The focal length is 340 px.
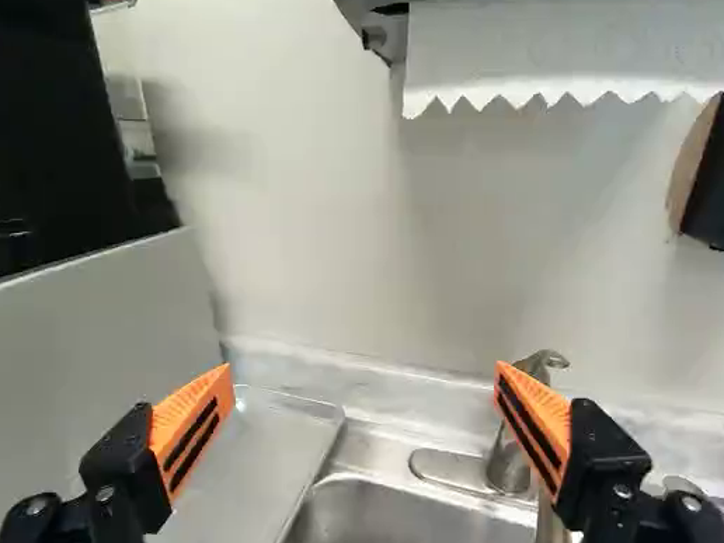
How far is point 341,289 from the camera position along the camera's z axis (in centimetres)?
54.2

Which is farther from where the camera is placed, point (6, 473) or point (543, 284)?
point (543, 284)

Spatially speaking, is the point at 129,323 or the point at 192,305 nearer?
the point at 129,323

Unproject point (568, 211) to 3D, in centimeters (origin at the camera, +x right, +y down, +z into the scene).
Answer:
(25.2, -7.3, 41.4)

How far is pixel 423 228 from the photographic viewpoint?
0.473m

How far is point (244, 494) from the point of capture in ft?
1.403

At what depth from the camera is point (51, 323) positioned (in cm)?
32.7

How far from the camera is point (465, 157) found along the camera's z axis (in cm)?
42.8

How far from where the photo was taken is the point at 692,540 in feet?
0.272

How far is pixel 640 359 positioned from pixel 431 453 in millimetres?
318

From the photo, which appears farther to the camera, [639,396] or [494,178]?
[639,396]

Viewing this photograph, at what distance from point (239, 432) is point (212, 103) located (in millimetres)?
510

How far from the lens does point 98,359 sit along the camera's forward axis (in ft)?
1.231

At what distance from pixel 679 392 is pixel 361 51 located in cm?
61.5

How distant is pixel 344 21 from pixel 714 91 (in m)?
0.370

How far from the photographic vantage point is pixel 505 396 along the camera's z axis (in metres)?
0.163

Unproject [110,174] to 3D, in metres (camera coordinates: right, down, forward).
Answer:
(-0.292, -0.111, 0.392)

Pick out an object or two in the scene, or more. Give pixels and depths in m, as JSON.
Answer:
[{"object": "shallow metal tray", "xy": [261, 459], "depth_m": 0.481}]
